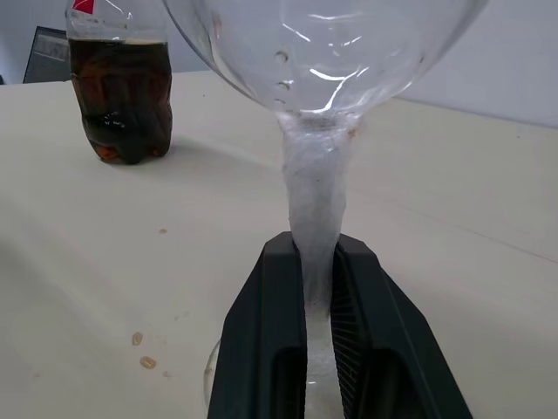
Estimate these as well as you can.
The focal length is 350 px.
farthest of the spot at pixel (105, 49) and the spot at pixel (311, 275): the spot at pixel (105, 49)
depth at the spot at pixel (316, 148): 0.076 m
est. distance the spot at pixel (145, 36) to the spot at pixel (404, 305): 0.236 m
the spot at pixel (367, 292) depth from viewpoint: 0.067 m
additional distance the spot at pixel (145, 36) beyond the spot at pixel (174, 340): 0.102 m
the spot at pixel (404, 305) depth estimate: 0.066 m
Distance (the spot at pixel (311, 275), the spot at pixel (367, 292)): 0.017 m
